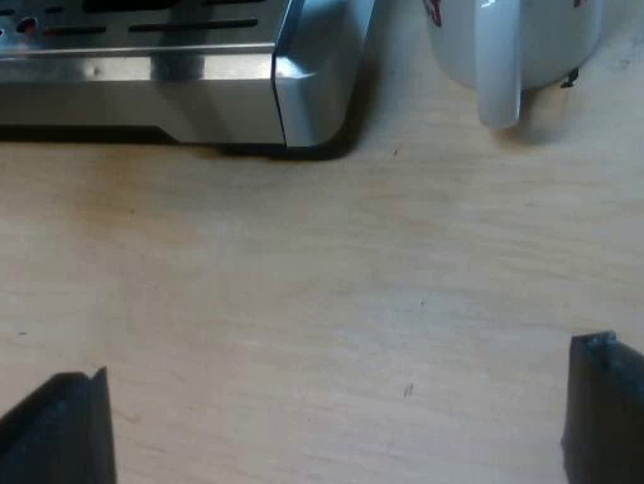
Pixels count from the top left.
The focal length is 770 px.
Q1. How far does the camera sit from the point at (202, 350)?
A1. around 33.0 cm

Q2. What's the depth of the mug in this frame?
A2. around 32.7 cm

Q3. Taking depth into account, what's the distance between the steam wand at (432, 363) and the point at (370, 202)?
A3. steam wand not visible

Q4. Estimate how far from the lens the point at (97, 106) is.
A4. around 37.4 cm

